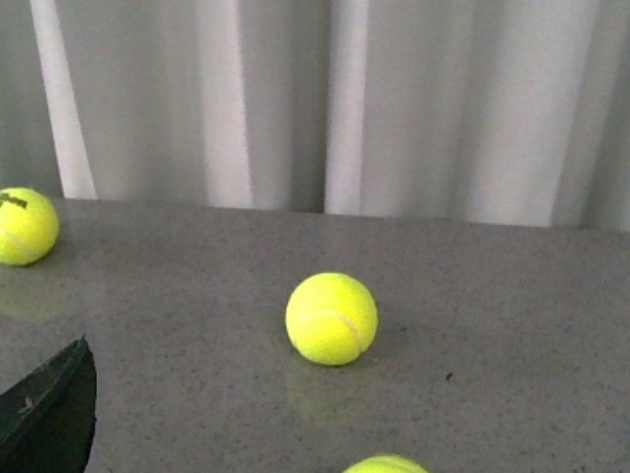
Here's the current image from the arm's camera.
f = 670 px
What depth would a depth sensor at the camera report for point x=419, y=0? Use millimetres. 580 millimetres
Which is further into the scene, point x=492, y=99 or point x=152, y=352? point x=492, y=99
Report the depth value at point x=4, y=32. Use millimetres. 637 millimetres
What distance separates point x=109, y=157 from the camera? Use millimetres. 683 millimetres
